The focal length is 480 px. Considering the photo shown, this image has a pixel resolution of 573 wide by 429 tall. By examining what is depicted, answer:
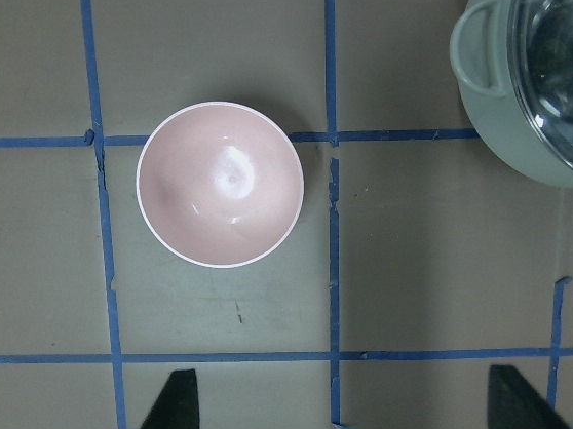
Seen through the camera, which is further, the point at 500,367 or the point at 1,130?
the point at 1,130

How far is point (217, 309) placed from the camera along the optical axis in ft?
1.70

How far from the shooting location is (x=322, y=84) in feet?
1.55

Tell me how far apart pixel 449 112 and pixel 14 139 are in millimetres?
443

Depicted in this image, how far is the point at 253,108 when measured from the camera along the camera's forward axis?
481 millimetres

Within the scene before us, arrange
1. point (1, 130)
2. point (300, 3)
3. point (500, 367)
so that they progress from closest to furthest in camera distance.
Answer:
point (500, 367) < point (300, 3) < point (1, 130)

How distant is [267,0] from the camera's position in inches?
18.19

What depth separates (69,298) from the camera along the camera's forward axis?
524 mm

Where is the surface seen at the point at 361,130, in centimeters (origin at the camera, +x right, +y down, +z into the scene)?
(7.7, -8.5, 48.0)

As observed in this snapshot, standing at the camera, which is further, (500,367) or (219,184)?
(219,184)

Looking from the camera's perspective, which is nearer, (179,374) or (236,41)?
(179,374)

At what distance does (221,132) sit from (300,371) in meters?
0.27

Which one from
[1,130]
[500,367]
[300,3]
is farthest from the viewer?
[1,130]

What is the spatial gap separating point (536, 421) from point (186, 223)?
0.40 meters

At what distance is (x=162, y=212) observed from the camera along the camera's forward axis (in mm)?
455

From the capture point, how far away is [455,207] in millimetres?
489

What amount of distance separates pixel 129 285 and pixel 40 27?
276 mm

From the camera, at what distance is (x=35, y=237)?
1.686 ft

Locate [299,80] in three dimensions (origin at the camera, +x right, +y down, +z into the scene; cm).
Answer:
(1.3, -13.4, 47.4)

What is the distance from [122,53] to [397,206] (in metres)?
0.32

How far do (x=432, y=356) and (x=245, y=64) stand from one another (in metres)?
0.37

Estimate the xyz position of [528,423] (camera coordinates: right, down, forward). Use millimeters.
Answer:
(61, 53, 118)

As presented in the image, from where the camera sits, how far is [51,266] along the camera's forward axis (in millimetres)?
519
